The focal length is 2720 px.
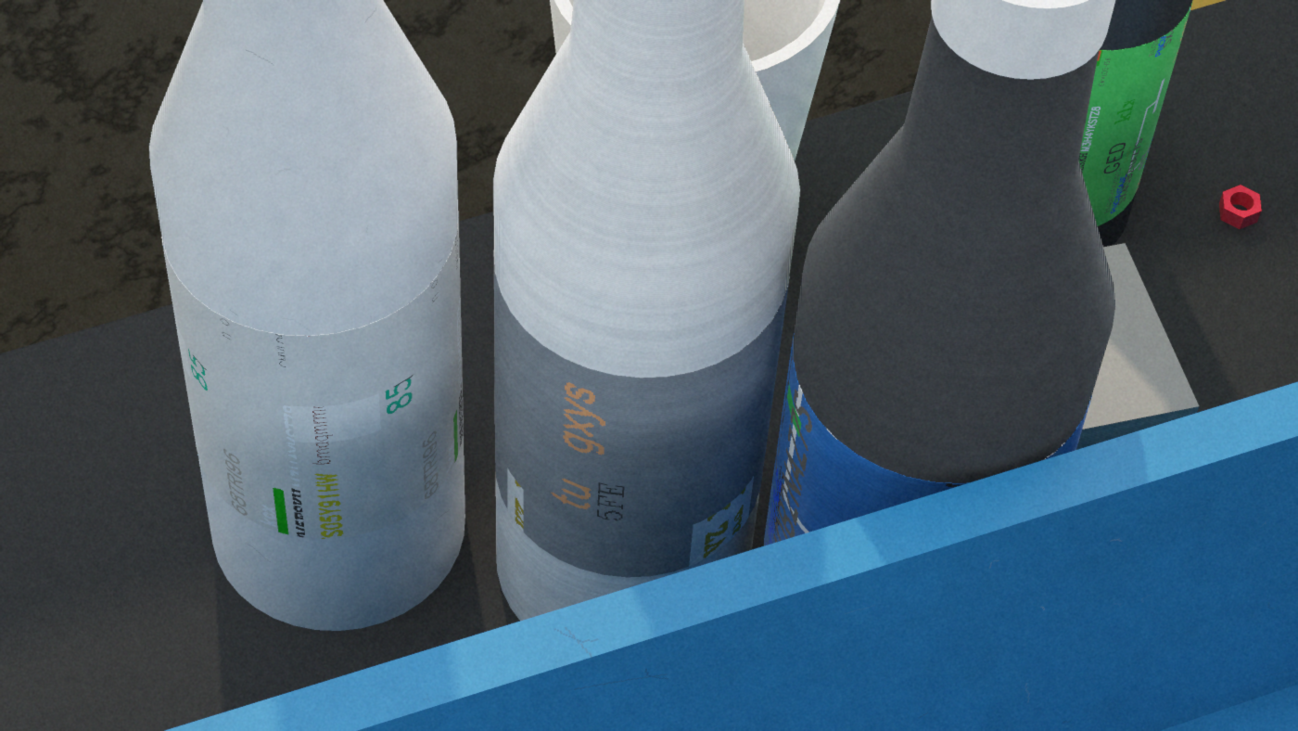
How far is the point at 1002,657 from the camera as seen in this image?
556mm

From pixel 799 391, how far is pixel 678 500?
50 mm

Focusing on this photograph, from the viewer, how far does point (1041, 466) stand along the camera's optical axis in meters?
0.519

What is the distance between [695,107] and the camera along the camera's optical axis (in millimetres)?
492

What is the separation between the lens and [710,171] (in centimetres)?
50.2

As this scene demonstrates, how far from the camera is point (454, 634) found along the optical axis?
2.067 feet

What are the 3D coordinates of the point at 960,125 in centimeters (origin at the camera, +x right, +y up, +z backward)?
(5.3, 4.1, -46.4)

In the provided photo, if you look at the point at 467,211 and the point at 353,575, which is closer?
the point at 353,575

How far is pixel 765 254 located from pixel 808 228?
186mm

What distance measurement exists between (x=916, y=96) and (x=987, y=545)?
9.2 centimetres

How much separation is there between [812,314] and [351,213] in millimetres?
89

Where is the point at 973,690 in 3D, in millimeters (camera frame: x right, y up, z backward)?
(67, -67, -564)

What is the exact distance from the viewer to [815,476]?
0.543 metres

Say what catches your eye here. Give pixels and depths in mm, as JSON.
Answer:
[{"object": "bottle", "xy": [953, 278], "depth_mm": 487}]

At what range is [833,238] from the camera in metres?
0.510

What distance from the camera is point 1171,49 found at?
2.119 feet

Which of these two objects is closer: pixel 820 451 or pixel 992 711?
pixel 820 451

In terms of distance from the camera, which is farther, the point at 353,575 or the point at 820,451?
the point at 353,575
